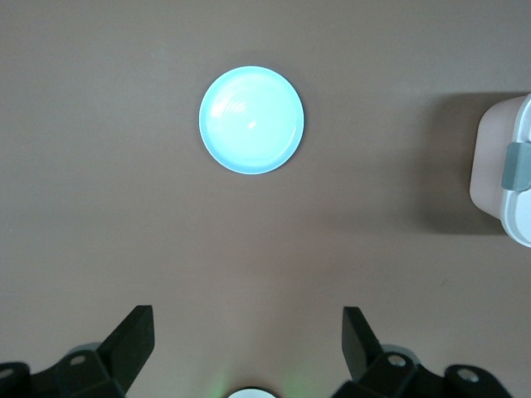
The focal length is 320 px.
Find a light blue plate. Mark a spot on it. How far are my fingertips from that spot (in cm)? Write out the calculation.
Where the fingertips would meet: at (247, 324), depth: about 16.4 cm
Light blue plate: at (251, 115), depth: about 57.2 cm
Forward = object depth - fingertip depth = 57.2 - 16.4 = 40.8 cm
Right of the fingertips: about -1.9 cm
Down from the fingertips: about -21.7 cm
Total distance = sqrt(forward^2 + right^2 + down^2) = sqrt(40.8^2 + (-1.9)^2 + (-21.7)^2) = 46.3 cm
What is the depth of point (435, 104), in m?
0.56
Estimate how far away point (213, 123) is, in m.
0.58
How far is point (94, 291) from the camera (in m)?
0.68
